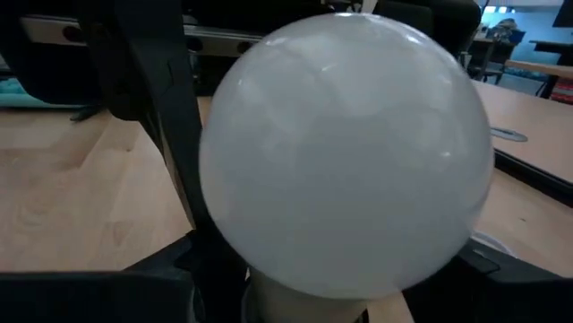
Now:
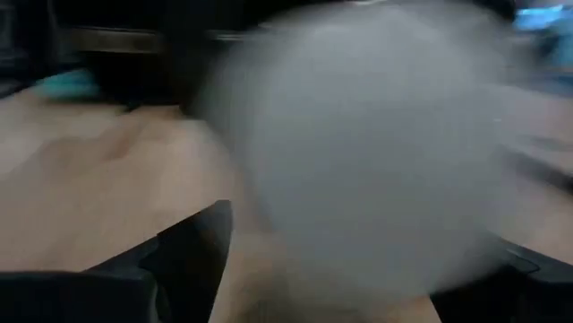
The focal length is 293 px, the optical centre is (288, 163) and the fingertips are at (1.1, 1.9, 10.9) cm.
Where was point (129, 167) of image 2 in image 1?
[86, 177]
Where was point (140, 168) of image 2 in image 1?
[97, 178]
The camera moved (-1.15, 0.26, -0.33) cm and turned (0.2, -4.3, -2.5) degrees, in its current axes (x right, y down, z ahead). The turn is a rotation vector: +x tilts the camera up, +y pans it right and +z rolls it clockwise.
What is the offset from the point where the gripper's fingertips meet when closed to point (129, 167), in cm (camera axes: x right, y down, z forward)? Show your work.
In image 1: (86, 177)
Lens distortion: small
Corrected for the turn = (86, 177) rotated by (-0.2, 4.3, 2.5) degrees = (116, 169)
Shift in x = 116 - 129 = -13 px
Pixels from centre = 116 - 288 = -172 px
Depth = (focal length × move right - pixels from centre × move ahead) / shift = (293 × (-1.15) - (-172) × (-0.33)) / (-13) = (-336.95 - 56.76) / (-13) = -393.71 / (-13) = 30.3 cm
Right of the camera ≈ -16.6 cm
Down from the camera ≈ 0.4 cm
From the fingertips = (right, down, depth) - fingertips = (-16.6, 0.4, 30.3) - (1.1, 1.9, 10.9) = (-17.7, -1.5, 19.4) cm
Between the fingers? no
